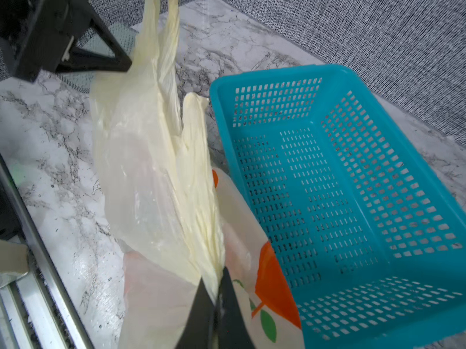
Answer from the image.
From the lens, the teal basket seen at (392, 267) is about 0.30 m away.
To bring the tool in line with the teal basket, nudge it right.
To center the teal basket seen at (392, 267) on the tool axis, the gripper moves 0.27 m right and 0.17 m down.
